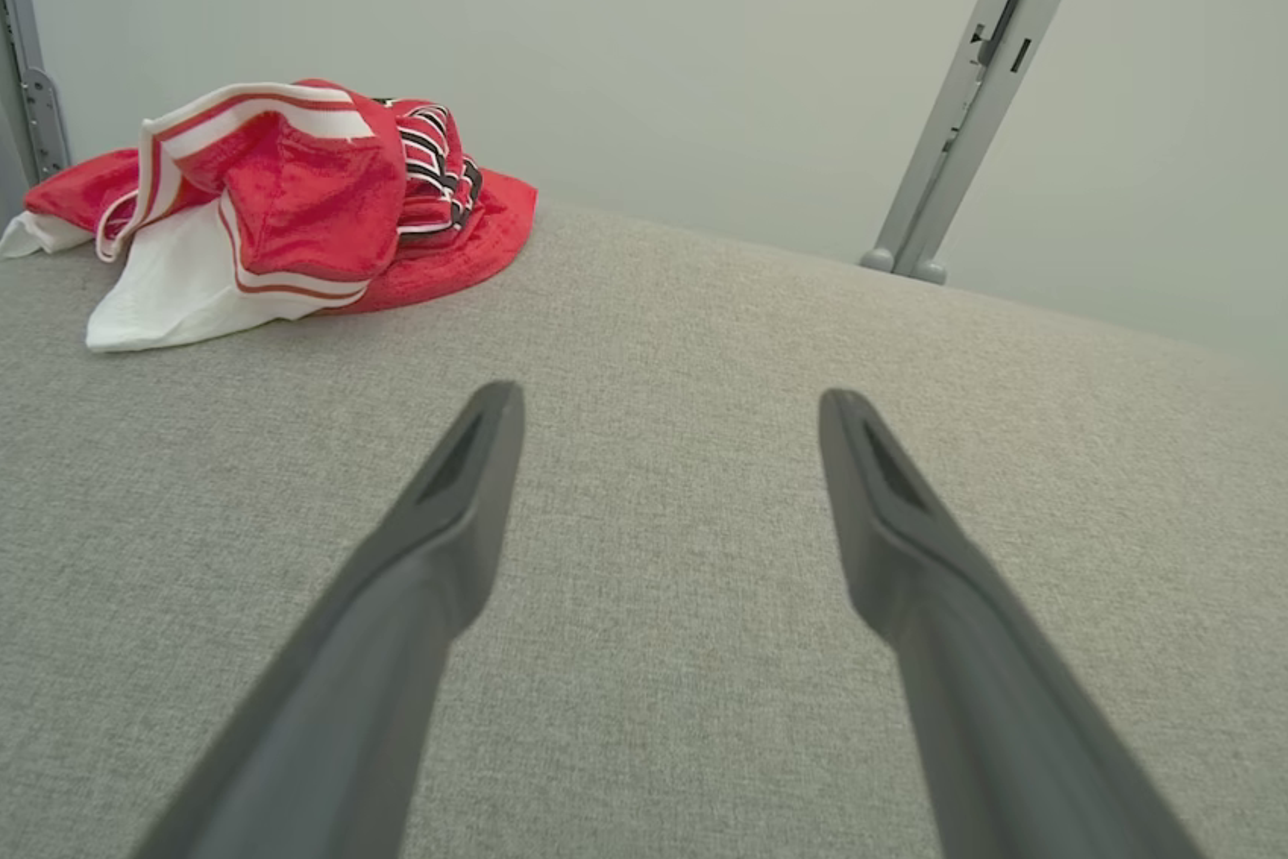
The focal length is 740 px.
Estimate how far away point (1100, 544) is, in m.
0.313
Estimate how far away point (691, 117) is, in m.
0.815
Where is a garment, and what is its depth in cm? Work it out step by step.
Location: (293, 204)
Edge pixels: (243, 85), (283, 318)
Apparent size = √((283 − 243)² + (318 − 85)²) = 236 px
Real size ≈ 8.9 cm
Distance = focal length × real size ÷ apparent size = 740 × 8.9 ÷ 236 = 27.9 cm
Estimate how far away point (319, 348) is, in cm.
31.4
